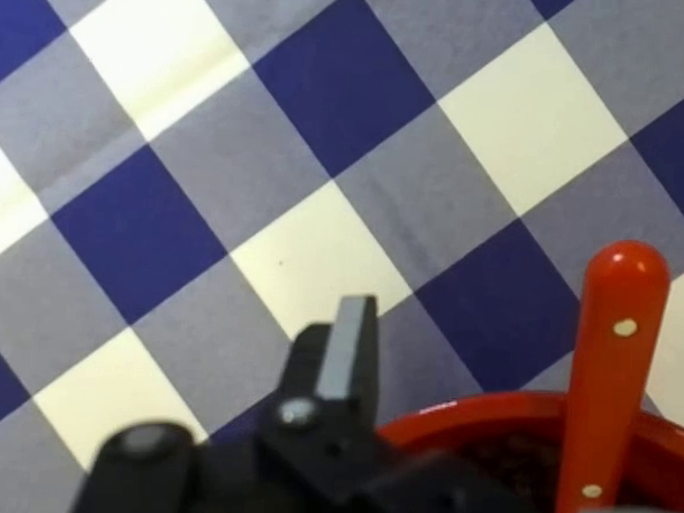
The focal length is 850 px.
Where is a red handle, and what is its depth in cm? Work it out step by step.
Position in the image: (626, 274)
Edge pixels: (571, 380), (644, 390)
Span in pixels = √((644 − 571)² + (390 − 380)²) = 74 px
Actual span ≈ 1.6 cm
Depth = focal length × actual span / span in pixels = 850 × 1.6 / 74 = 18.4 cm
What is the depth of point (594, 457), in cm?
19.3
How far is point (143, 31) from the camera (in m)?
0.264
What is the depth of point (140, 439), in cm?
10.3
